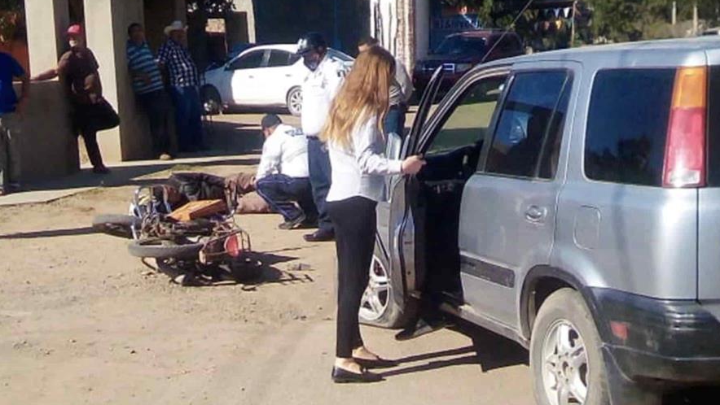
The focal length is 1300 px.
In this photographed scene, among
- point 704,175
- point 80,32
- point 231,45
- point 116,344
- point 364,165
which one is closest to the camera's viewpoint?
point 704,175

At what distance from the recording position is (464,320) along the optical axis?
751cm

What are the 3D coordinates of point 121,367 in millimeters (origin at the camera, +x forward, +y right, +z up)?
(7919, -1456, -1013)

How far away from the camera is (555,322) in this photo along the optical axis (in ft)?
19.6

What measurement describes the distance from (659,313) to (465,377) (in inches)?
88.0

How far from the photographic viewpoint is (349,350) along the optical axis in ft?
23.6

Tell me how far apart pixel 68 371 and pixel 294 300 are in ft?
6.71

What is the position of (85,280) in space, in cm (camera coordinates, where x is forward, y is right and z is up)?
(1026, -218, -62)

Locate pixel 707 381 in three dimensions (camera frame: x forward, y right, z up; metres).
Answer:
(5.34, 1.44, -0.74)

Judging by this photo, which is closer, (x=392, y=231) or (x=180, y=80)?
(x=392, y=231)

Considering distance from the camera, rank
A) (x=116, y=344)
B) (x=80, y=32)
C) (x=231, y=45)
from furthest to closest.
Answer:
(x=231, y=45) > (x=80, y=32) > (x=116, y=344)

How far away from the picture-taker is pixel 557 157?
6.06 m

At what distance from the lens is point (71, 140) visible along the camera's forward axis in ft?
51.6

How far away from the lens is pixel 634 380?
5452 millimetres

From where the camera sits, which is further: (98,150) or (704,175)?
(98,150)

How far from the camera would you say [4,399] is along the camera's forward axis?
24.3 ft

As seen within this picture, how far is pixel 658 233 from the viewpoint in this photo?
524 cm

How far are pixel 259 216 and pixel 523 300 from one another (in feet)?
21.8

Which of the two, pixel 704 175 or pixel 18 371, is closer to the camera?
pixel 704 175

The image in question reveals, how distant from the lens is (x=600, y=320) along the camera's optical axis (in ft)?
18.2

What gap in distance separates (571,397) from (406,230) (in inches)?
60.8

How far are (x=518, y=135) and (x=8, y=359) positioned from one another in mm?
3661

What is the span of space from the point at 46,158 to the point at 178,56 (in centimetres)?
279
